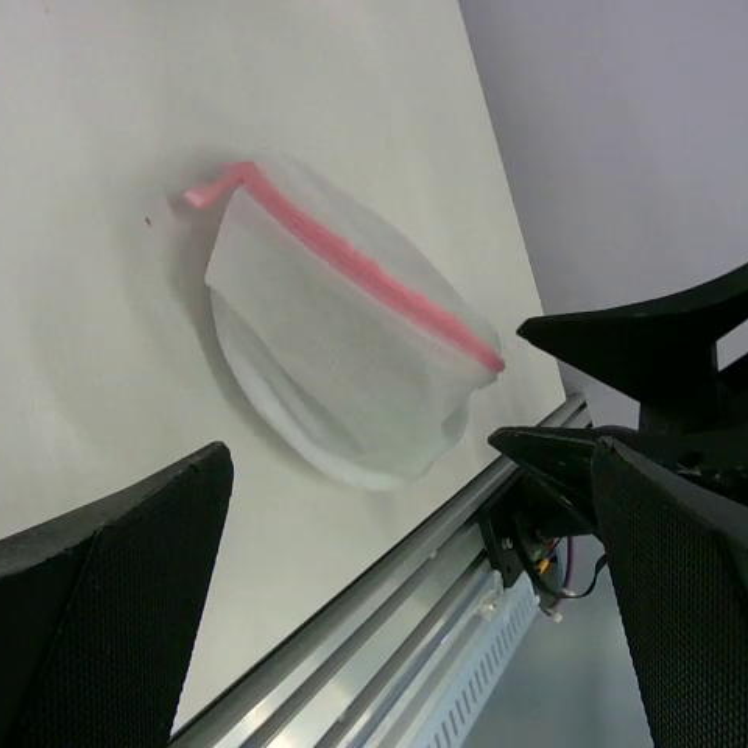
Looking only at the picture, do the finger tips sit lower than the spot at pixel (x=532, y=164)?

yes

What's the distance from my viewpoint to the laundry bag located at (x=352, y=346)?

0.262 m

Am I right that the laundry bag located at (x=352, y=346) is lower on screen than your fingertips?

no

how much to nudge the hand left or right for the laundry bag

left by 0.023 m

